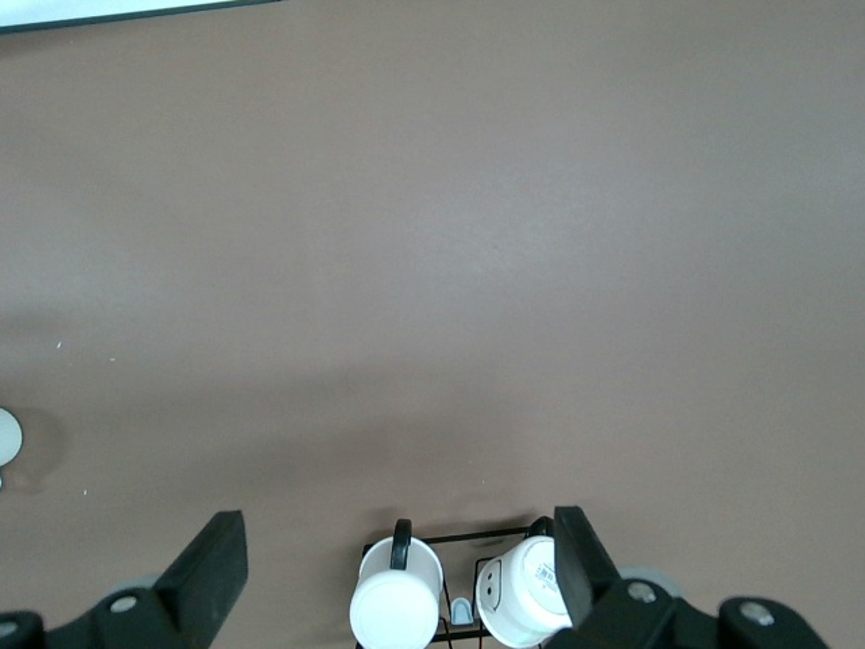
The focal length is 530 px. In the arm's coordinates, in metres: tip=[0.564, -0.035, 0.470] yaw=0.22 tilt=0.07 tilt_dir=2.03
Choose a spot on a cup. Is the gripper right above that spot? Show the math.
Cup: at (395, 602)
Spot straight below the gripper: (429, 356)
Gap right in the image ≈ -0.035 m
Gap up in the image ≈ -0.240 m
Image right, in the arm's axes = (cos(yaw), sin(yaw)) = (cos(0.22), sin(0.22)) = (0.976, 0.218)
Image up, in the arm's axes = (-sin(yaw), cos(yaw)) = (-0.218, 0.976)
Move = gap right * image right + gap up * image up = -0.035 * (0.976, 0.218) + (-0.240) * (-0.218, 0.976) = (0.018, -0.242) m
Target = tip + move = (0.564, -0.035) + (0.018, -0.242) = (0.582, -0.277) m
Length of the move = sqrt(0.018^2 + (-0.242)^2) = 0.243 m
Lined up (within 0.02 m)? 0.243 >= 0.02, so no
